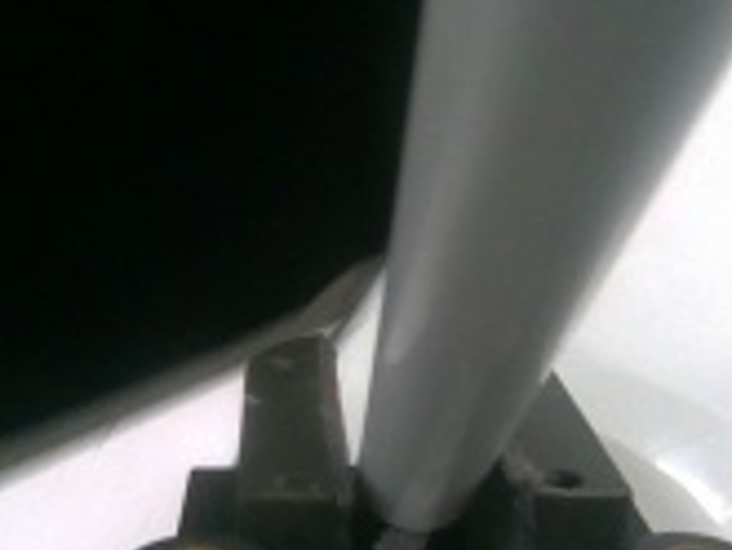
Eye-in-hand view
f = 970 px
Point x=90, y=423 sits thirty-five centimetres from the camera.
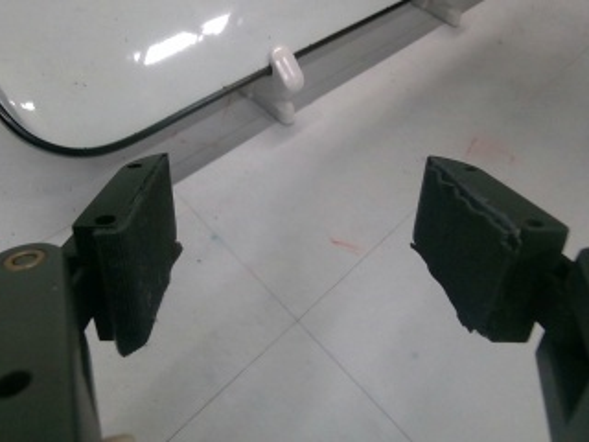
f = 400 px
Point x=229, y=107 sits twenty-two centimetres from the camera.
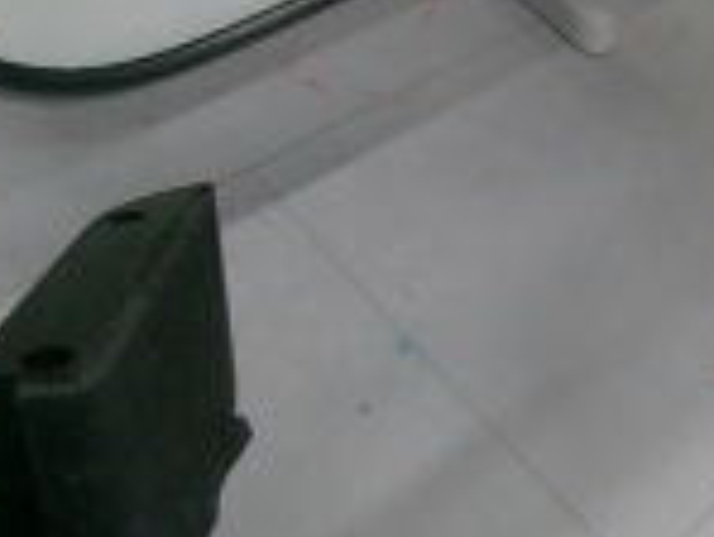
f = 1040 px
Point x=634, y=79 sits twenty centimetres from the camera.
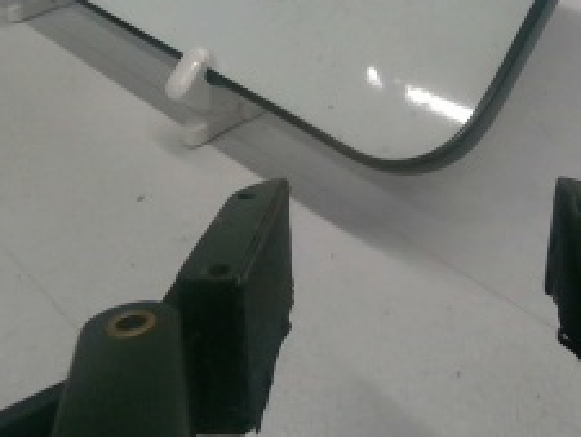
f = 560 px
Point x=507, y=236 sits nineteen centimetres from the camera.
